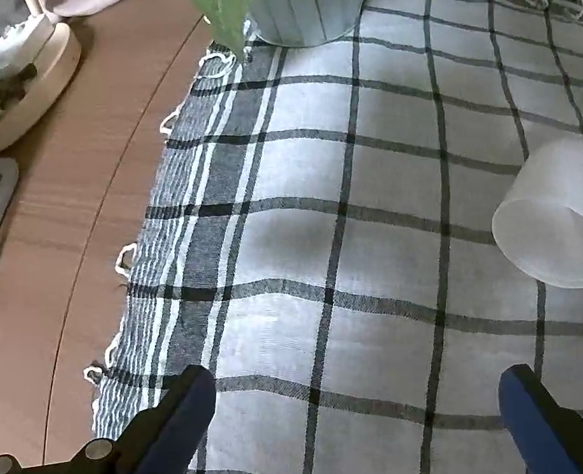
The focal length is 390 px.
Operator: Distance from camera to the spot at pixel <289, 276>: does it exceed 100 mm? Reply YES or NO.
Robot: YES
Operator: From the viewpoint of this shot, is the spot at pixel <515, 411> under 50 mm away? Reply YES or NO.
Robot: NO
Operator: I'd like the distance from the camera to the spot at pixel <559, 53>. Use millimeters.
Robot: 263 mm
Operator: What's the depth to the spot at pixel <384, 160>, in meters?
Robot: 0.238 m
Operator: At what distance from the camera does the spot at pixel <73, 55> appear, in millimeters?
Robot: 343 mm
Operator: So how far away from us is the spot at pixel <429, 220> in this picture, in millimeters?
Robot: 216 mm
